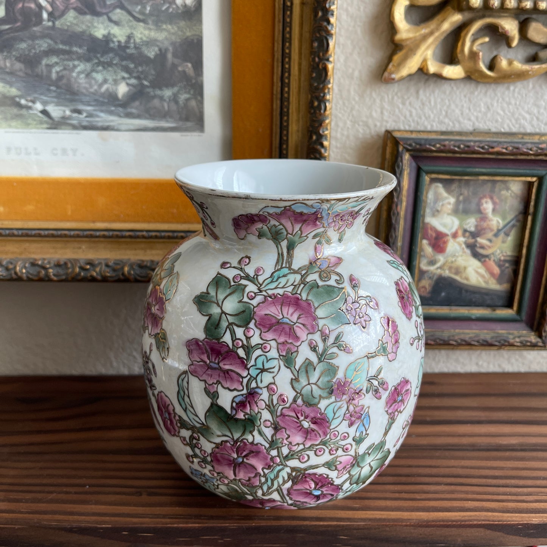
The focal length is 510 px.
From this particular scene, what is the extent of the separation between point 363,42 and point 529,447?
0.46 m

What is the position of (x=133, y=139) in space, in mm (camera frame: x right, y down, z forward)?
(-154, -147, 555)

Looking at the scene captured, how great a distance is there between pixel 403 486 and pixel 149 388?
254 mm

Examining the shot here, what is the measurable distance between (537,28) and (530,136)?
0.36 feet

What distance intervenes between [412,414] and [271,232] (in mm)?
198

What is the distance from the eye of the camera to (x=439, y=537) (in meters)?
0.43

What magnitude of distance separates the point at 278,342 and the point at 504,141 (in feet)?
1.26

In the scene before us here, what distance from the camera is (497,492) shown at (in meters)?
0.47

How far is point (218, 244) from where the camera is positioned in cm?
39

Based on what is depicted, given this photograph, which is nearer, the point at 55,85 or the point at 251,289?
the point at 251,289

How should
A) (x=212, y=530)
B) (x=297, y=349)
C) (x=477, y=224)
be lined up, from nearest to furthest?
(x=297, y=349), (x=212, y=530), (x=477, y=224)

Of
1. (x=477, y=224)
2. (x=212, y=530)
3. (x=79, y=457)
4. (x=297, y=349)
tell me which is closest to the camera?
(x=297, y=349)

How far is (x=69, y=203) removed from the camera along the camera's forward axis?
1.87ft

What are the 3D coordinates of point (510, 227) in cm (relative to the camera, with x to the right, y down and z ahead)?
(28, -5, 61)

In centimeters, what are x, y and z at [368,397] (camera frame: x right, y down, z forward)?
(7, 9, 37)

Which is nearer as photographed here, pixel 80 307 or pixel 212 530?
pixel 212 530

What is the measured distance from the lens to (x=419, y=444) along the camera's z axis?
1.76 ft

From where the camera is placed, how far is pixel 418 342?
0.40 m

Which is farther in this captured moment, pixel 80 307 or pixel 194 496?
pixel 80 307

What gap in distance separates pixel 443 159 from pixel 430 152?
2 cm

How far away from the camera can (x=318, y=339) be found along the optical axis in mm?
350

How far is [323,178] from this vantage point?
49 centimetres

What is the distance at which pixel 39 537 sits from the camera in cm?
43
